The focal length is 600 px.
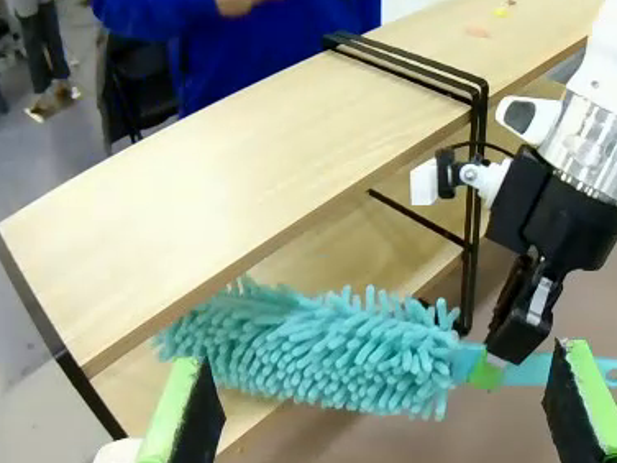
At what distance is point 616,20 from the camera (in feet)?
1.051

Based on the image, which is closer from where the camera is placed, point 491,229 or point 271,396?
point 491,229

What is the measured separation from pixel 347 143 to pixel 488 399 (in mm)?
371

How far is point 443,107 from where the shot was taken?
0.520m

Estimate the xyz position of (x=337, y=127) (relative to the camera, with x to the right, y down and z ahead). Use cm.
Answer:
(2.4, -9.1, 51.4)

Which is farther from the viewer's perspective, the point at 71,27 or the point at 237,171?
the point at 71,27

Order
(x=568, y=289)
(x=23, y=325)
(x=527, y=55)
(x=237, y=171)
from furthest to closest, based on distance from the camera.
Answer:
(x=23, y=325)
(x=568, y=289)
(x=527, y=55)
(x=237, y=171)

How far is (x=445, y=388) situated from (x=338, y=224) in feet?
0.955

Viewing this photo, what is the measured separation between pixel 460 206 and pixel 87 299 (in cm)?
45.0

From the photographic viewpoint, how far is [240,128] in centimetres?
53.2

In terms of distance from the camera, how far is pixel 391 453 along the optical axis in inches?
24.92

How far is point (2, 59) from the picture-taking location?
364.5 centimetres

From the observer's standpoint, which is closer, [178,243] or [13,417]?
[178,243]

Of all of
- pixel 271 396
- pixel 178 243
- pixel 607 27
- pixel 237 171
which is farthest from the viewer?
pixel 271 396

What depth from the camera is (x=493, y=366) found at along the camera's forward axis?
424mm

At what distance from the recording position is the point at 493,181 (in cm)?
39.4

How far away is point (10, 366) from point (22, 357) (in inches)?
2.19

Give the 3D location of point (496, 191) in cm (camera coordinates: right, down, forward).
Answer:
(12.8, -2.7, 39.2)

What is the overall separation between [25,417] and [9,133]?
208.4 cm

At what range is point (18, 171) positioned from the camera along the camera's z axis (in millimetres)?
2746

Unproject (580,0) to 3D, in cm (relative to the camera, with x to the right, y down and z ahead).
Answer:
(35.8, -31.1, 69.7)

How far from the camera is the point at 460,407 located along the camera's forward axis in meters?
0.665
